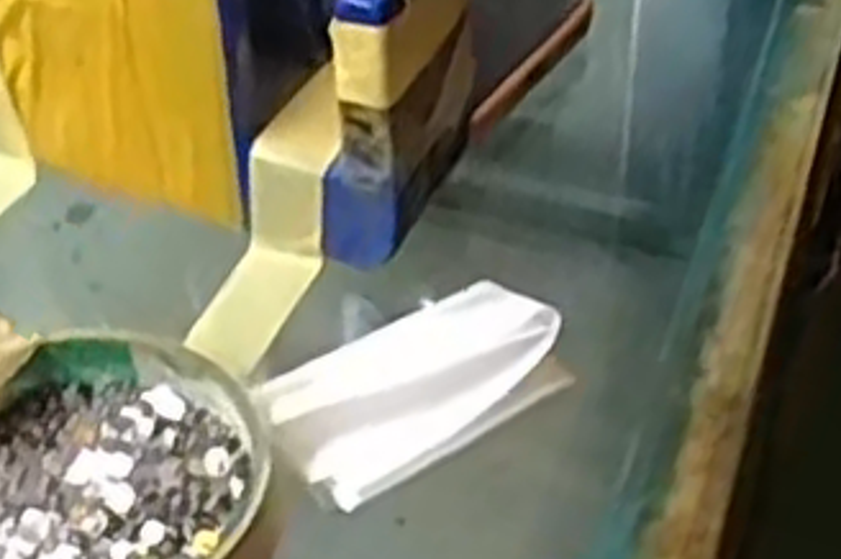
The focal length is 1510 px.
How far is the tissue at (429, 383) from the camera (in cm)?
33.6
